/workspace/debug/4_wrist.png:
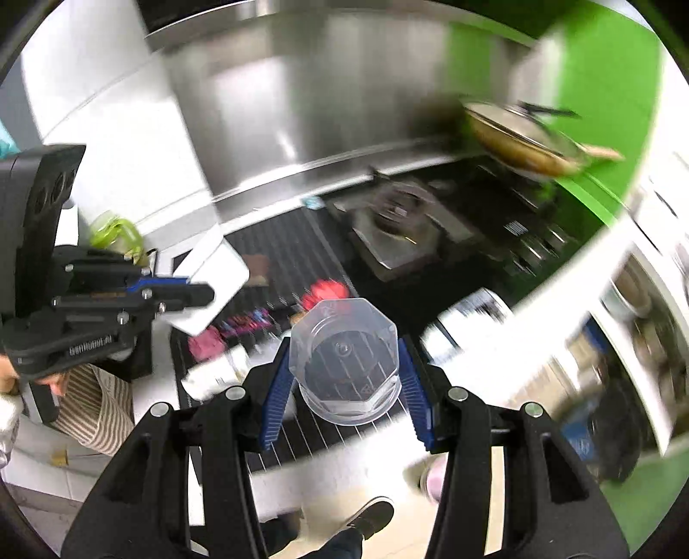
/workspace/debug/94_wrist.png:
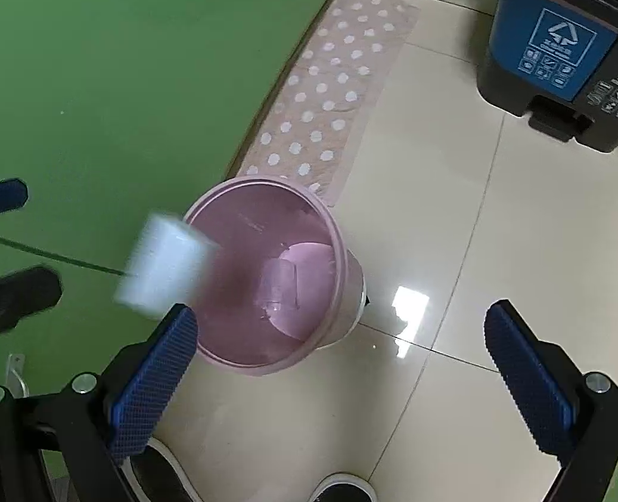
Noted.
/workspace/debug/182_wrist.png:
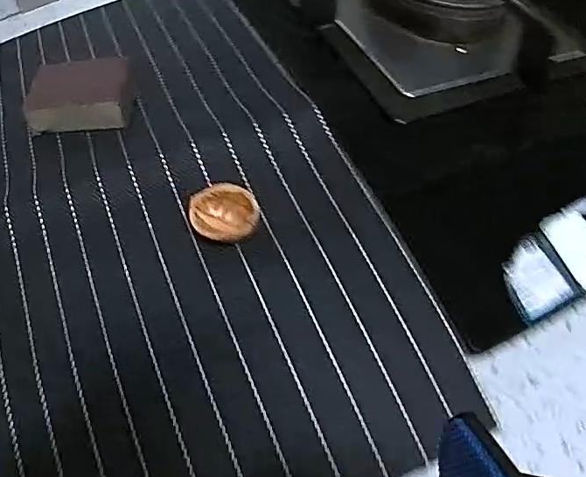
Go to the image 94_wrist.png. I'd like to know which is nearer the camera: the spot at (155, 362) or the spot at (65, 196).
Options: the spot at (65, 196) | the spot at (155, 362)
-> the spot at (155, 362)
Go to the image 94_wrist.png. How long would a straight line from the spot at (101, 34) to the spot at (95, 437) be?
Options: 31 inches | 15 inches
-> 15 inches
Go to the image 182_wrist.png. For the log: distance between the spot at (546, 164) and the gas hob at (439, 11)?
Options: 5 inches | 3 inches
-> 5 inches
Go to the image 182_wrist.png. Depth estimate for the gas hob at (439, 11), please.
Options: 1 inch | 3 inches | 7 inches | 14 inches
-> 14 inches
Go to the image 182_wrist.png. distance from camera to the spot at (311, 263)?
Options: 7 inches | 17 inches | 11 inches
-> 11 inches
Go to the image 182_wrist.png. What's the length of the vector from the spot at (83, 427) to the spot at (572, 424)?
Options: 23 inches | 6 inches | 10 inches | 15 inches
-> 10 inches
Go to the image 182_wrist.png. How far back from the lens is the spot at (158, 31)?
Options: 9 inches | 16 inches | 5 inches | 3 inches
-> 16 inches
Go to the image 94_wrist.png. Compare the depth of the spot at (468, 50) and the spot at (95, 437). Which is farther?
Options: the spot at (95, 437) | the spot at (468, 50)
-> the spot at (468, 50)
